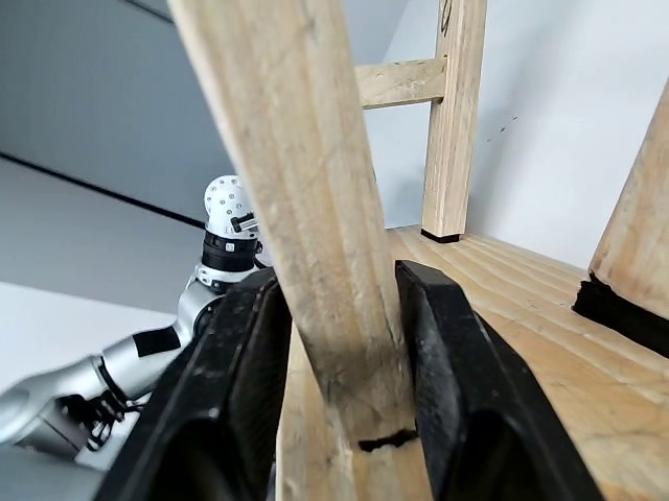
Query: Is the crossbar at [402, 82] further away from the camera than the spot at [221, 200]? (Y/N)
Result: N
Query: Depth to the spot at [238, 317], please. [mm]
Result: 66 mm
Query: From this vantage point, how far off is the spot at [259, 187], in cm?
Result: 6.1 cm
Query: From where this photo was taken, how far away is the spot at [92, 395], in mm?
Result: 317 mm
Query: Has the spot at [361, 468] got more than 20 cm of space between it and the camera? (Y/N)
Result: N
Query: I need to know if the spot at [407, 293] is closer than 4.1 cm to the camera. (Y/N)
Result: N
